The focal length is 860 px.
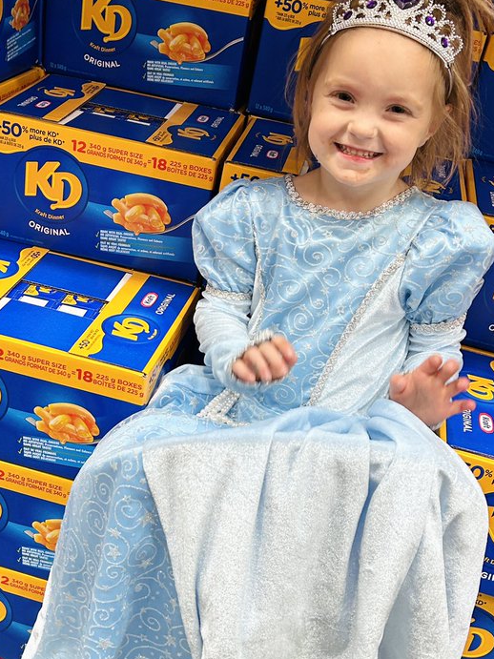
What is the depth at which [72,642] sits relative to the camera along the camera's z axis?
44.1 inches

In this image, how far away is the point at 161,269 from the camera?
134cm

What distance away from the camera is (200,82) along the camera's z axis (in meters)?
1.41

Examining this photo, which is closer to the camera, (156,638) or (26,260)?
(156,638)

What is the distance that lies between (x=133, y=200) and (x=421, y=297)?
462 millimetres

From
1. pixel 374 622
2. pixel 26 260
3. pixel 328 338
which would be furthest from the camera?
pixel 26 260

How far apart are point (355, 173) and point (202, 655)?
59 centimetres

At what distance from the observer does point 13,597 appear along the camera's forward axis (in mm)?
1344

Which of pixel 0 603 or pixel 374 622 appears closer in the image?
pixel 374 622

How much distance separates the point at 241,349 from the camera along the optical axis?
3.40 ft

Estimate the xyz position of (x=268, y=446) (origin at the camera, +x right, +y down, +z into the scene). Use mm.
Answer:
(24, 131, 964)

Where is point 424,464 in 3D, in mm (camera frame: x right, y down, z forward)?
(190, 145, 931)

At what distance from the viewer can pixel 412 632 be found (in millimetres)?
996

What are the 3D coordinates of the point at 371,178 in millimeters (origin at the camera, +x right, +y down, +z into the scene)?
(149, -181, 1044)

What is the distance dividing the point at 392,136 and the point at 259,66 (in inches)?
17.9

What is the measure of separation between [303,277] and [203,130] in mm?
349

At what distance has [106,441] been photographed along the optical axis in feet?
3.44

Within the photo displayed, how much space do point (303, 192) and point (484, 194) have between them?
309mm

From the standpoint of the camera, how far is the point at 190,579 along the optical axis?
38.6 inches

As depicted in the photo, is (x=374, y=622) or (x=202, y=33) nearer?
(x=374, y=622)

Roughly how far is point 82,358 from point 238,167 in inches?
13.9

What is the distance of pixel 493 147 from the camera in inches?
55.2

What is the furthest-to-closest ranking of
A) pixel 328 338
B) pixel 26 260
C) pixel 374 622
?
pixel 26 260 → pixel 328 338 → pixel 374 622
